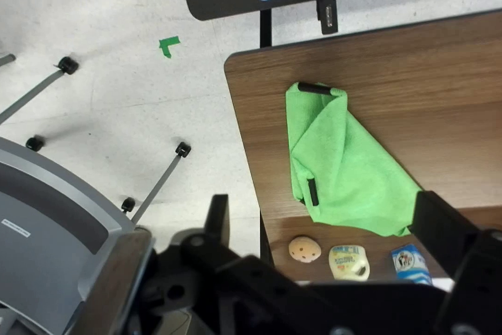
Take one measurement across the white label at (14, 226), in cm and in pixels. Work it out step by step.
Real size ≈ 7.8 cm
Opposite edges: (2, 220), (29, 235)
Size in pixels = √((29 - 2)² + (235 - 220)²) = 31 px
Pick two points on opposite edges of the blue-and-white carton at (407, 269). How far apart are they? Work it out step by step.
Real size ≈ 5.0 cm
Opposite edges: (396, 273), (425, 263)
Size in pixels = √((425 - 396)² + (273 - 263)²) = 31 px
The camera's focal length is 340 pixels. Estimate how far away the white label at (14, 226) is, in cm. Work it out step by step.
Distance = focal length · real size / size in pixels = 340 · 7.8 / 31 = 85.5 cm
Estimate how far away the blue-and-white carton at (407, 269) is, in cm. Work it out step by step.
Distance = focal length · real size / size in pixels = 340 · 5.0 / 31 = 54.8 cm
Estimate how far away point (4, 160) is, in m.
0.942
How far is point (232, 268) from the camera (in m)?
0.092
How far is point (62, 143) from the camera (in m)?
1.569
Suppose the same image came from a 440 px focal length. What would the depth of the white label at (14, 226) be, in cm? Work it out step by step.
Distance = focal length · real size / size in pixels = 440 · 7.8 / 31 = 110.7 cm
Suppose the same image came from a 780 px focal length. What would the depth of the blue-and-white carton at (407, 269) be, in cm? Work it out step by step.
Distance = focal length · real size / size in pixels = 780 · 5.0 / 31 = 125.8 cm
